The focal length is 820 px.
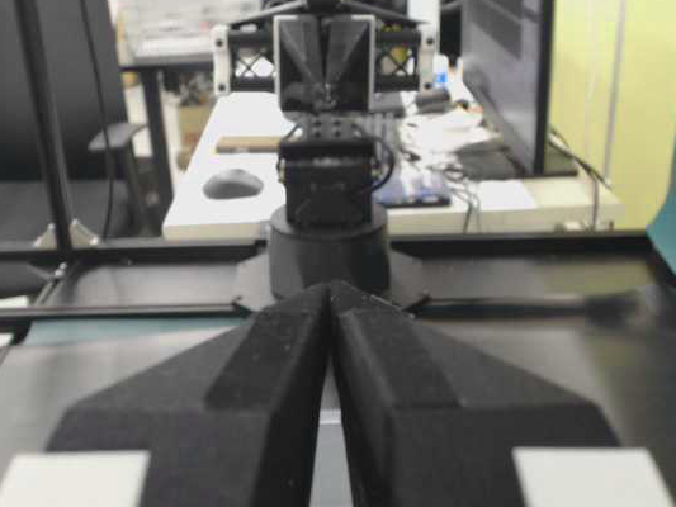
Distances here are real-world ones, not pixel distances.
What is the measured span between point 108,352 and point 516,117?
680mm

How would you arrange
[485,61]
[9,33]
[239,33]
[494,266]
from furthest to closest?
1. [9,33]
2. [485,61]
3. [494,266]
4. [239,33]

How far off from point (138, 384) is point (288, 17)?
512mm

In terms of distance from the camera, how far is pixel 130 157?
1843mm

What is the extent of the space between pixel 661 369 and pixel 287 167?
370 millimetres

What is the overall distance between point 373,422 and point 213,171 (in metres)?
1.295

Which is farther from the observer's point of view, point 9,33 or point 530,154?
point 9,33

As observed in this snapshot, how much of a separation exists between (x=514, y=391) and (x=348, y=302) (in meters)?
0.053

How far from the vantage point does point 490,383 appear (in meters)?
0.092

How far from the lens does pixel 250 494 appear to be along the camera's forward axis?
3.03 inches

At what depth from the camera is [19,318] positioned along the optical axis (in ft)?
2.674

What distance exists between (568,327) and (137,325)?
417 mm

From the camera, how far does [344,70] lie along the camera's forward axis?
58.1 centimetres

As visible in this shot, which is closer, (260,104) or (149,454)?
(149,454)

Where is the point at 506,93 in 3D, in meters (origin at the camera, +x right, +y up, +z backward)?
(0.242, 0.230, -1.198)

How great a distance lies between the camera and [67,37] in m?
1.884

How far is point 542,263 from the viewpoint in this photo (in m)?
0.922

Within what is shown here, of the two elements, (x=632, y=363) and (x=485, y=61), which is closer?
(x=632, y=363)

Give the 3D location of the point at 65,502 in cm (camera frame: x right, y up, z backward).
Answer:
(-2.6, -2.4, -7.7)

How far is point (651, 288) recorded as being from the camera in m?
0.850

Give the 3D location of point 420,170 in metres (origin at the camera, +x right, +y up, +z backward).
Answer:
(0.129, 0.130, -1.298)

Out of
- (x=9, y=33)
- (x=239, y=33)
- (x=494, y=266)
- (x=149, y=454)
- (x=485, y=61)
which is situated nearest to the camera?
(x=149, y=454)

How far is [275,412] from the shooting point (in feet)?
0.289
